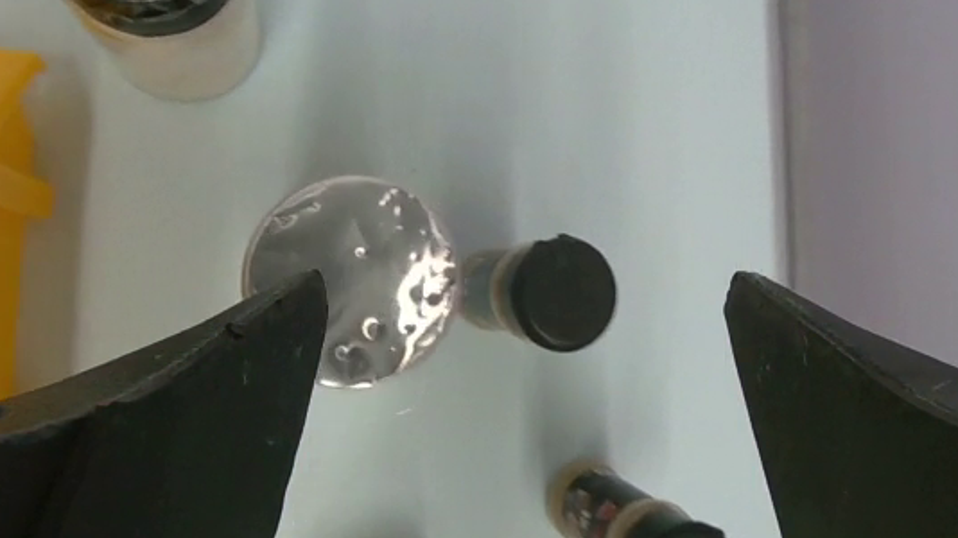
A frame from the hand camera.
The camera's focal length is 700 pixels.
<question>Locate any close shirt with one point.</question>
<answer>This photo doesn't show any close shirt.</answer>
